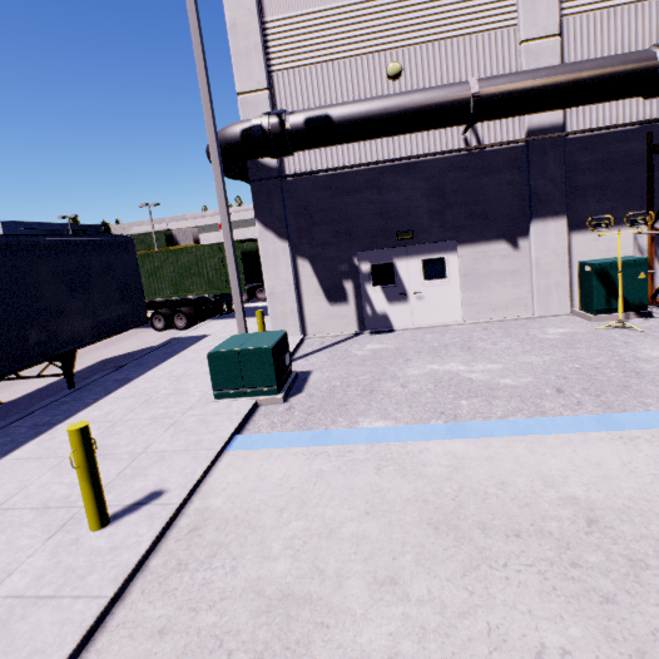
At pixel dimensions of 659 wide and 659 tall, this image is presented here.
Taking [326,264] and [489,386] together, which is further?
[326,264]

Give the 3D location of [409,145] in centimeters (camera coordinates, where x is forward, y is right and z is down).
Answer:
(1136, 232, -538)

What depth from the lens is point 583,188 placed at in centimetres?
1114

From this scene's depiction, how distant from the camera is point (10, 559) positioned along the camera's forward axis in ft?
13.9

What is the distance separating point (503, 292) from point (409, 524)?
9484 millimetres

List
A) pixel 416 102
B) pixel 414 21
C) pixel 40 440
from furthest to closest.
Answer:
pixel 414 21
pixel 416 102
pixel 40 440

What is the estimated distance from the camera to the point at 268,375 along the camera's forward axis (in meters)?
7.77

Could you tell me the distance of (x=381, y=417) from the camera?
6738 mm

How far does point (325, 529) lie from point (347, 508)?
0.39 metres

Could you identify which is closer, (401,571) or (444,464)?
(401,571)

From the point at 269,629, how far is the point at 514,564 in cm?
209

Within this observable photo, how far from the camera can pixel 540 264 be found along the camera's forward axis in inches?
454

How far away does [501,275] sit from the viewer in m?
11.9

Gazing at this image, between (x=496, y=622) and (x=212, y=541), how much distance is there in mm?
2705

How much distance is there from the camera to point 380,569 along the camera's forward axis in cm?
372

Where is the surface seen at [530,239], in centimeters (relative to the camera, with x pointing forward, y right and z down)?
(1147, 578, -261)

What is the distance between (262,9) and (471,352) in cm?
1122

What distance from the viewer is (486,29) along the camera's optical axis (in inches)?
412

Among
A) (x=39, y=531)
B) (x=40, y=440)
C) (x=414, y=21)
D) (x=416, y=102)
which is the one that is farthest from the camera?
(x=414, y=21)

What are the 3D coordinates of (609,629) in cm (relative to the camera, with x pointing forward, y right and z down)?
(299, 195, 208)

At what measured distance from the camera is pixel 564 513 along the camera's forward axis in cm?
412

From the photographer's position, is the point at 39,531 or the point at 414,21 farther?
the point at 414,21

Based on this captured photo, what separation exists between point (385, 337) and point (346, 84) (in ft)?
24.5
